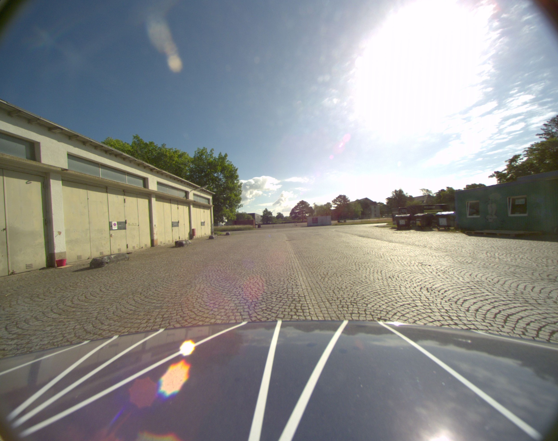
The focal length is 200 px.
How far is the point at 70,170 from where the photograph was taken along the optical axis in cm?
862

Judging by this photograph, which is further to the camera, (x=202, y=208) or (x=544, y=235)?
(x=202, y=208)

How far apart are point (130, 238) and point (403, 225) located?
23.0m

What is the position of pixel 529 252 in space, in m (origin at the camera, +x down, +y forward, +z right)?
(1.08, 7.04, 8.98)

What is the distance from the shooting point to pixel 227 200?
29.4 meters

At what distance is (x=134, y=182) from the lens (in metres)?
13.3

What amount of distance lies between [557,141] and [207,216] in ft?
145

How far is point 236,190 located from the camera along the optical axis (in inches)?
1184

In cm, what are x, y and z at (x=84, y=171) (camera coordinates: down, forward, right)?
(-238, 919, -919)

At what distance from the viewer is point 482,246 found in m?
8.55

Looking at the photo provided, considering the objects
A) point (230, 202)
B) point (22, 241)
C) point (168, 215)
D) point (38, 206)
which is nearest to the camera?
point (22, 241)

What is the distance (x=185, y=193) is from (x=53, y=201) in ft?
38.6

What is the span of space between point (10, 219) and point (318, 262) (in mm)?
10732

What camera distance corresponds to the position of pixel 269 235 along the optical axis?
23462mm

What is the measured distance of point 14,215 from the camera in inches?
264

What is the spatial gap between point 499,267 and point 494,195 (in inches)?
406

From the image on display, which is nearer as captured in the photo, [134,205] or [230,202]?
[134,205]

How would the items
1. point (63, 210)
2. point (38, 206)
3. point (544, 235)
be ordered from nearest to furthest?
point (38, 206) → point (63, 210) → point (544, 235)

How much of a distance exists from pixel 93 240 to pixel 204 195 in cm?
1440

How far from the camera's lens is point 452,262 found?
6453 millimetres

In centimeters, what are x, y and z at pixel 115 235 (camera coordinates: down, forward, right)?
(68, 1072, -900)

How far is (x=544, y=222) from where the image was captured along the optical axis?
10220 millimetres

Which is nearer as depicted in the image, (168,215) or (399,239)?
(399,239)
